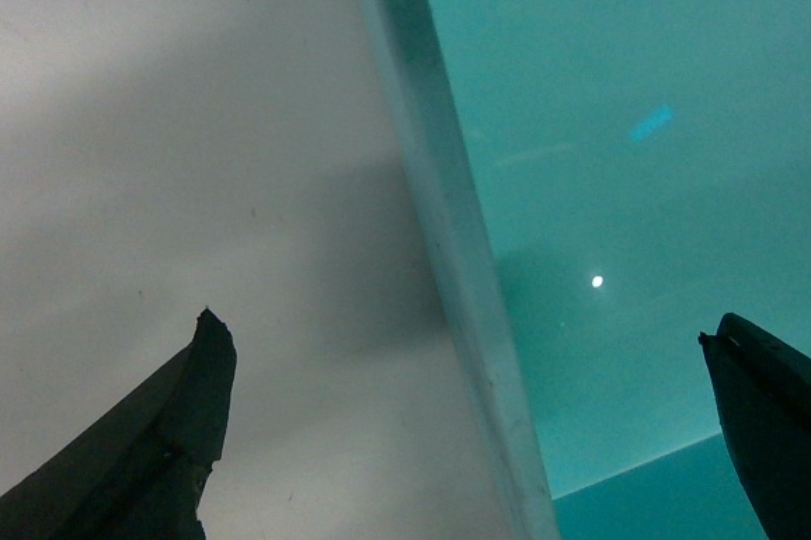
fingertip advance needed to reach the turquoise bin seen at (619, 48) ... 79 millimetres
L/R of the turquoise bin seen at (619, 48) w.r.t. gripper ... right
